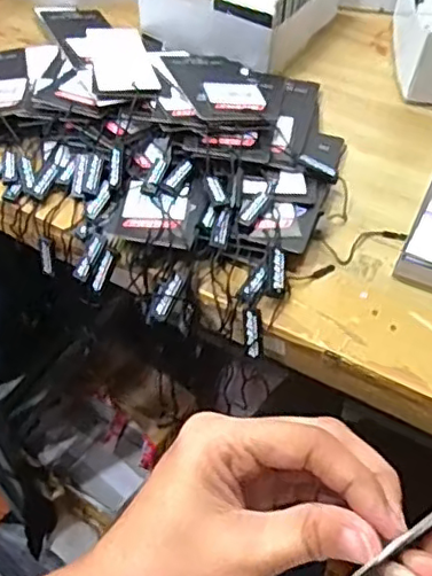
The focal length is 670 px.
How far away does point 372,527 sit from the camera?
21.2 centimetres

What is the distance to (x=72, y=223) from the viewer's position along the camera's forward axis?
38.5 centimetres

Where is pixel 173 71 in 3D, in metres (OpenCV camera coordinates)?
(-0.029, -0.142, 0.443)

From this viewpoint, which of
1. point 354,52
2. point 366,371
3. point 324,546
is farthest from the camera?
point 354,52

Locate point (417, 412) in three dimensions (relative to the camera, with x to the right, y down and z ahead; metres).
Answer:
(0.097, 0.060, 0.333)

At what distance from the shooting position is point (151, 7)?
484 mm

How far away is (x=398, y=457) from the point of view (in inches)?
30.73

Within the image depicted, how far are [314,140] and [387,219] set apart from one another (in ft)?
0.23

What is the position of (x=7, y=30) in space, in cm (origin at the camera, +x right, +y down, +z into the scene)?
(-16.5, -20.2, 51.9)

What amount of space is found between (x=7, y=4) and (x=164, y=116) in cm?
24.7

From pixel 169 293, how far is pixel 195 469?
147 mm

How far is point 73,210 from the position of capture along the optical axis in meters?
0.39

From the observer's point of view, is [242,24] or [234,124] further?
[242,24]

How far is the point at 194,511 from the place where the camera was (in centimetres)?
21.8

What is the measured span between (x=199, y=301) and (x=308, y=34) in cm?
25.2

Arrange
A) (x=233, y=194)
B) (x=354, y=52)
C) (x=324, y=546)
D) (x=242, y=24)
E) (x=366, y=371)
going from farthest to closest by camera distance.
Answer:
(x=354, y=52) > (x=242, y=24) > (x=233, y=194) > (x=366, y=371) > (x=324, y=546)

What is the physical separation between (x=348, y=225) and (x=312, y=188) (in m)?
0.03

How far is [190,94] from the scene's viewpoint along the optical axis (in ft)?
1.36

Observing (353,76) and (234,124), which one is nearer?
(234,124)

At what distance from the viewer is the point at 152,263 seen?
36.4cm

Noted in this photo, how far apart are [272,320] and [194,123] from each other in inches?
5.04

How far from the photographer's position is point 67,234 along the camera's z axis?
15.01 inches
